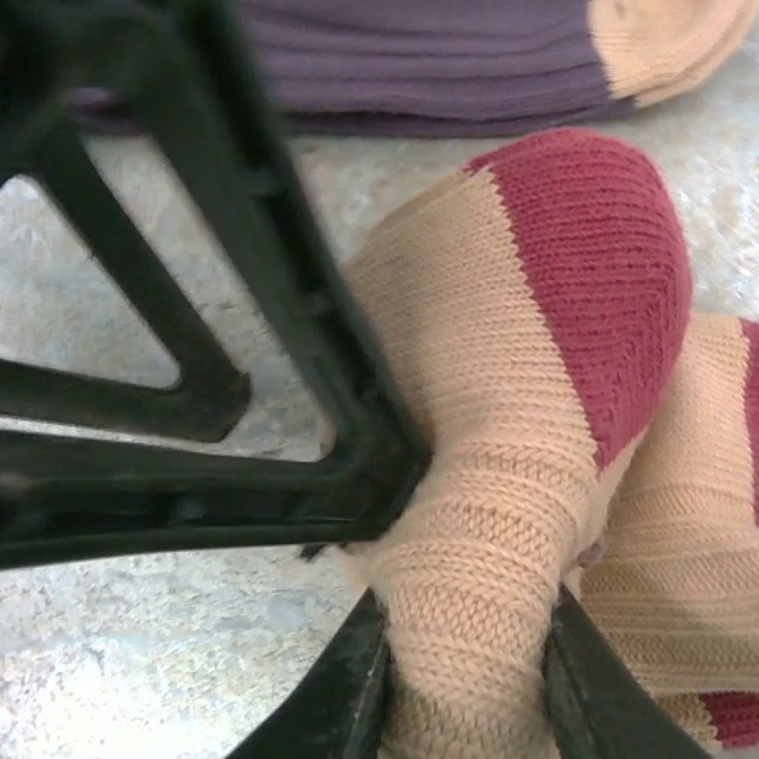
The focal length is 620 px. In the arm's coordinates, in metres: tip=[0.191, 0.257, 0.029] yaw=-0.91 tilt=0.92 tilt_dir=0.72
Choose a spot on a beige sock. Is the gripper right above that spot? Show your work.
Beige sock: at (479, 524)
Going straight down, the gripper lands at: (467, 606)
Error right in the picture ≈ 0.004 m
Error up in the picture ≈ 0.006 m
Picture right, in the arm's axes = (cos(yaw), sin(yaw)) = (cos(-0.91), sin(-0.91)) = (0.614, -0.790)
Picture up, in the arm's axes = (-sin(yaw), cos(yaw)) = (0.790, 0.614)
Move = error right * picture right + error up * picture up = 0.004 * (0.614, -0.790) + 0.006 * (0.790, 0.614) = (0.007, 0.001) m
Goal = tip + move = (0.191, 0.257) + (0.007, 0.001) = (0.198, 0.258) m
Distance to move = sqrt(0.007^2 + 0.001^2) = 0.007 m
Lined up (within 0.02 m)? 0.007 < 0.02, so yes
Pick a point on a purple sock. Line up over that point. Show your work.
Purple sock: at (418, 54)
Going straight down, the gripper lands at: (467, 606)
Error right in the picture ≈ -0.013 m
Error up in the picture ≈ 0.147 m
Picture right, in the arm's axes = (cos(yaw), sin(yaw)) = (cos(-0.91), sin(-0.91)) = (0.614, -0.790)
Picture up, in the arm's axes = (-sin(yaw), cos(yaw)) = (0.790, 0.614)
Move = error right * picture right + error up * picture up = -0.013 * (0.614, -0.790) + 0.147 * (0.790, 0.614) = (0.108, 0.101) m
Goal = tip + move = (0.191, 0.257) + (0.108, 0.101) = (0.299, 0.358) m
Distance to move = sqrt(0.108^2 + 0.101^2) = 0.148 m
Lined up to begin with (within 0.02 m)? 0.148 >= 0.02, so no
